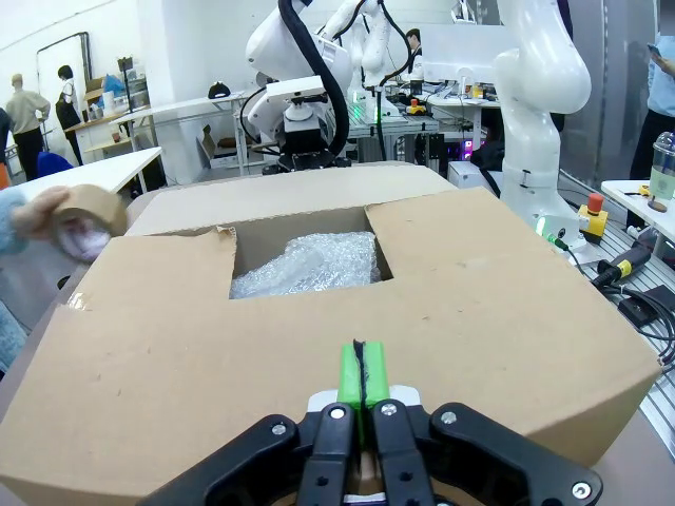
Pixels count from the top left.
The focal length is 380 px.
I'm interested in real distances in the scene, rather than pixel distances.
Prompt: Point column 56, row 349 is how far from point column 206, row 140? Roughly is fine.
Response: ~438 cm.

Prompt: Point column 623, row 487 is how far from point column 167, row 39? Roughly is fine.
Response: ~413 cm.

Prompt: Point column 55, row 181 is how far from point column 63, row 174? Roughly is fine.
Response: ~10 cm.

